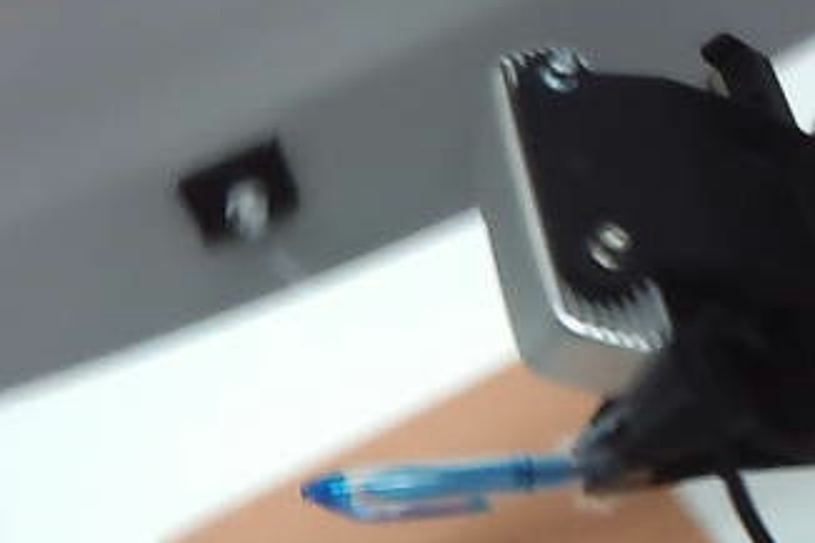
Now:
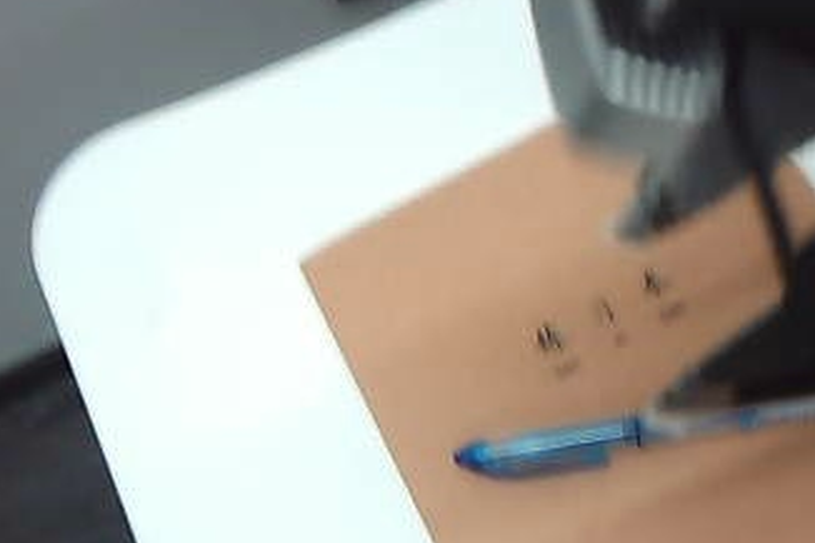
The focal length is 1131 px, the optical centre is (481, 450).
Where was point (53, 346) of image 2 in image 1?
out of view
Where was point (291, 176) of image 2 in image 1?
[153, 450]
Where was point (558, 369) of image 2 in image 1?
out of view
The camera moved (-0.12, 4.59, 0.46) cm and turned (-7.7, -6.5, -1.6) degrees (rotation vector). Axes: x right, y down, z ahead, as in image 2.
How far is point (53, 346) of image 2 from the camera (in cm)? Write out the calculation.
Match in image 1: out of view, so can't triangulate
Depth ≈ 120.2 cm
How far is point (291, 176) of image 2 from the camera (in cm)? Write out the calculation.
Match in image 1: (153, 450)
Lens distortion: small
With the camera's turn undone = (153, 450) rotated by (7.7, 6.5, 1.6) degrees = (288, 292)
Shift in y = 292 - 176 = 116 px
Pixels from centre = 292 - 450 = -158 px
Depth = (focal length × move down - pixels from centre × move ahead) / shift = (1131 × 4.59 - (-158) × 0.46) / 116 = (5191.29 - (-72.68)) / 116 = 5263.97 / 116 = 45.4 cm
